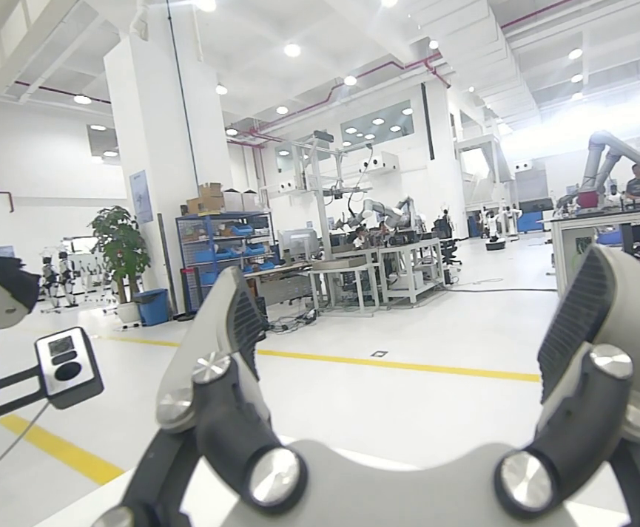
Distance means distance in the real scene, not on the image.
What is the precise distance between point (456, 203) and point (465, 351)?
15.549 ft

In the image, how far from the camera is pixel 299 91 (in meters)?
6.792

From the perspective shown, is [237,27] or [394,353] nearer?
[394,353]

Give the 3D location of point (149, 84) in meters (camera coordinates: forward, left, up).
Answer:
(4.898, 2.105, 2.362)

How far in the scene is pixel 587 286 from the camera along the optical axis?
6.8 cm

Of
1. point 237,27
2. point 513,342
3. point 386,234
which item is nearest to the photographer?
point 513,342

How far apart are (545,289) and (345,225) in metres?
2.861

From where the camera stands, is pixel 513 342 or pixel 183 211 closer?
pixel 513 342

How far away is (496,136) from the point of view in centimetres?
623.7

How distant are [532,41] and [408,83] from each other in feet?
8.254

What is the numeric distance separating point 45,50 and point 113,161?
1.944 m

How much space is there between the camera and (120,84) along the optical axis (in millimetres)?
5029

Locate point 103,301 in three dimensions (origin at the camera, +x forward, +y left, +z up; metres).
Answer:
(6.370, 3.256, -0.578)

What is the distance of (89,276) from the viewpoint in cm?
664.7

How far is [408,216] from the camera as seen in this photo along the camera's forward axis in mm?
4301

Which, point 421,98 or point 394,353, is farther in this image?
point 421,98

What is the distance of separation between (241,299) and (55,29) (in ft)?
23.307

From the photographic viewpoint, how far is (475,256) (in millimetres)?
6358

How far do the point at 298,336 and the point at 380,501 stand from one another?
3.749 metres

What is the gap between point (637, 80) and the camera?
4.556m

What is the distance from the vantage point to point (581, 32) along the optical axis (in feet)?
15.171

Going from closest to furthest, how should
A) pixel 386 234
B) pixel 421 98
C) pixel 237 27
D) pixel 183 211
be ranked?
pixel 386 234, pixel 183 211, pixel 237 27, pixel 421 98

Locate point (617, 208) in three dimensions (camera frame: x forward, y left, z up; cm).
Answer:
(241.2, -270.8, 49.4)
